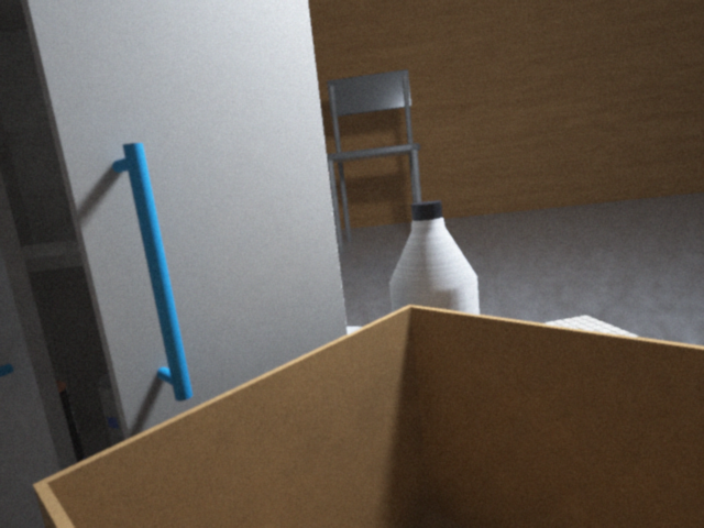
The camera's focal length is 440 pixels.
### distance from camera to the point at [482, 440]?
Roughly 387 mm

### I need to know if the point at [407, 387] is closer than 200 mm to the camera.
No

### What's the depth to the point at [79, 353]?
Roughly 653 mm

